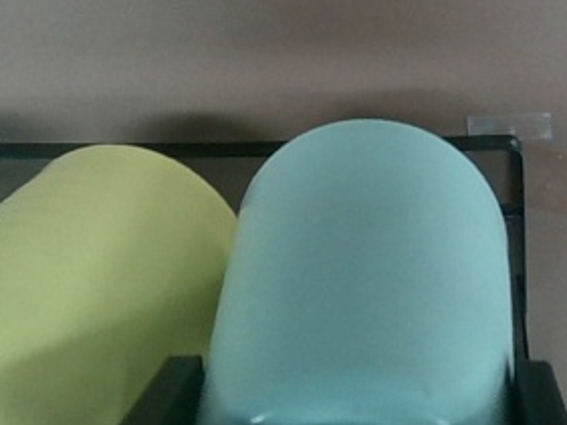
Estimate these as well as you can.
the spot at (x=43, y=87) depth value = 0.31 m
sensor-to-mint green cup at (x=362, y=315) distance = 0.14 m
the spot at (x=331, y=194) camera range = 0.17 m
the spot at (x=89, y=331) observed depth = 0.17 m
the spot at (x=188, y=186) range from camera = 0.21 m
